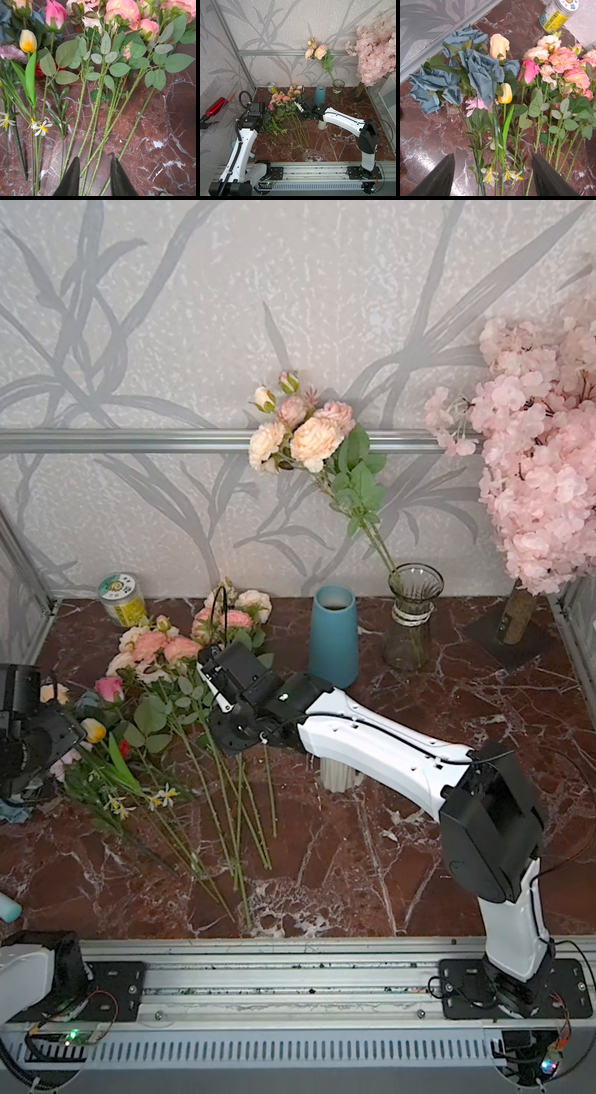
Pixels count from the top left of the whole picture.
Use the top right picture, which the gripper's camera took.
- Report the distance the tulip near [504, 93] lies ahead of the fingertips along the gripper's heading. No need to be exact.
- approx. 16 centimetres
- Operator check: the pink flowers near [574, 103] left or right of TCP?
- right
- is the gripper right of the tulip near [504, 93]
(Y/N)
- N
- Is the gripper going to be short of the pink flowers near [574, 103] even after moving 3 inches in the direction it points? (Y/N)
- Y
